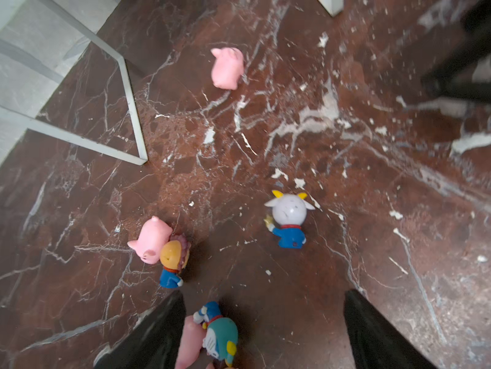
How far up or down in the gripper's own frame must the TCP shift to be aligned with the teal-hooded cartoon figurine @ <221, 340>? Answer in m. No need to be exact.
0.10 down
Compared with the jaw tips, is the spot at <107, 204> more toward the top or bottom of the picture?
top
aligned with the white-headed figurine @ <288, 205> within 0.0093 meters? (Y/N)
N
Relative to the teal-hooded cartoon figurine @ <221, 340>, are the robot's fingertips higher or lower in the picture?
higher
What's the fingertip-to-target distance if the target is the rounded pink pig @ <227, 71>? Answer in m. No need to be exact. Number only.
0.22
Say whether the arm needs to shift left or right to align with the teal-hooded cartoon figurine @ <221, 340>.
left
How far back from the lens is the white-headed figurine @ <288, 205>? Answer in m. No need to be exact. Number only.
0.17
